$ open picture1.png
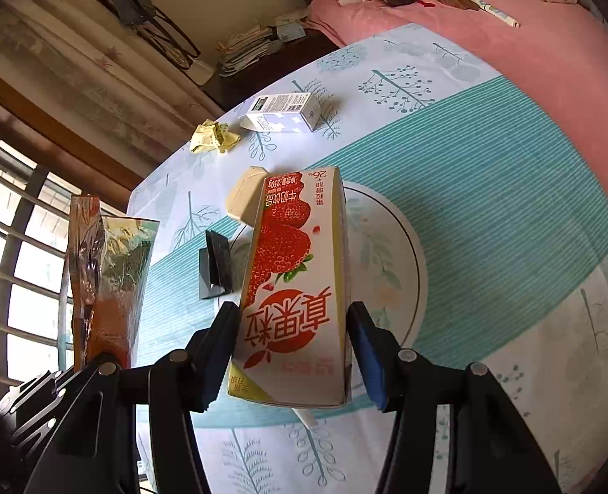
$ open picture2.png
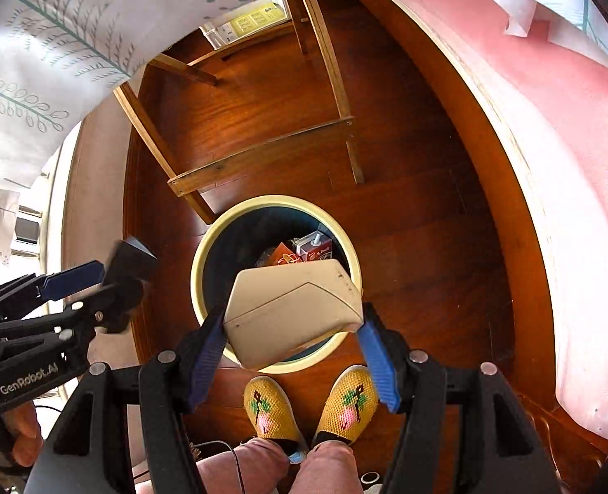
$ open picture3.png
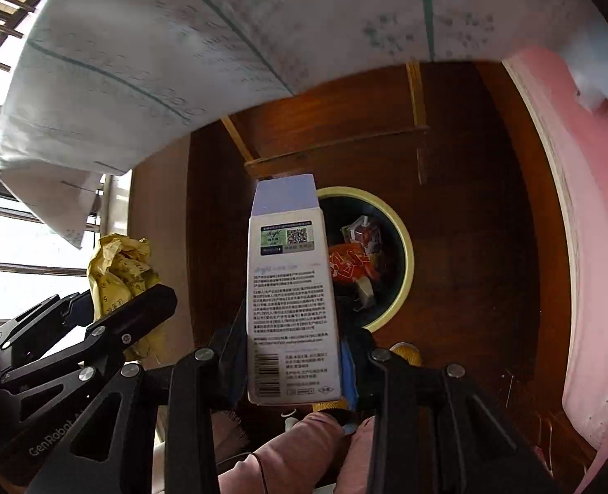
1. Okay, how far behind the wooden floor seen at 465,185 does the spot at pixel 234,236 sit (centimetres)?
approximately 22.9 centimeters
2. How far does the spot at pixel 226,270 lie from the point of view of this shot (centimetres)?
approximately 76.0 centimeters
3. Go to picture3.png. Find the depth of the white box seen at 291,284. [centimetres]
approximately 10.7 centimeters
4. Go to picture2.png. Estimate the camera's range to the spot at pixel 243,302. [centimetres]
approximately 10.3 centimeters
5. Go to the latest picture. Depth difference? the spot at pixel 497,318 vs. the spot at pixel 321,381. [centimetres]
approximately 39.1 centimeters
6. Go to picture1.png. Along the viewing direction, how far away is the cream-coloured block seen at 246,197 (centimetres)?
approximately 23.8 centimeters
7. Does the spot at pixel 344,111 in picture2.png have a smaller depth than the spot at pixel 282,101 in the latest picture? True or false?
true
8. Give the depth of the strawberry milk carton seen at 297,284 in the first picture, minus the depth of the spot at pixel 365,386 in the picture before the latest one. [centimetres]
-37.7 centimeters
